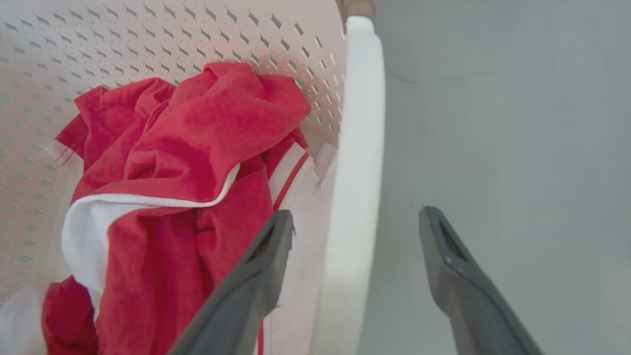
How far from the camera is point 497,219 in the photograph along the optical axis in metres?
0.22

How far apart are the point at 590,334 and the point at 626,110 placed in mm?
177

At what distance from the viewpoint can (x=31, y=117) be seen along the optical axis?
0.24 metres

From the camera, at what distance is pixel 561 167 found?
0.22 m

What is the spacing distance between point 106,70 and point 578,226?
354mm

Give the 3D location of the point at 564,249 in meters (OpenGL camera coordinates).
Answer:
(0.184, -0.053, -0.210)

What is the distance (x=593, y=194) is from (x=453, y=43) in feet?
0.54

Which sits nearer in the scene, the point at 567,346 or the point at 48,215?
the point at 567,346

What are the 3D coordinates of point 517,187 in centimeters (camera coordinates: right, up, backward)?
(15.7, -0.8, -22.8)

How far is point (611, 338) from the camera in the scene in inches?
7.44

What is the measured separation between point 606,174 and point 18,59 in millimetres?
420

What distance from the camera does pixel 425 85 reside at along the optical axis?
0.851ft

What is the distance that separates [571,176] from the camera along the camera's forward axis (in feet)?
0.72

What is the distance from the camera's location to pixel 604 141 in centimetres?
22.1

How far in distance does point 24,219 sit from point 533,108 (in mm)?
392

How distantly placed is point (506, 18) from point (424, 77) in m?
0.09

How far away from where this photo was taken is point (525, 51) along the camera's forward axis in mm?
249

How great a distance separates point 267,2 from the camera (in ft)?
0.53

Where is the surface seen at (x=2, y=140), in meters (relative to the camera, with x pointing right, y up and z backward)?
(-0.210, 0.024, -0.228)
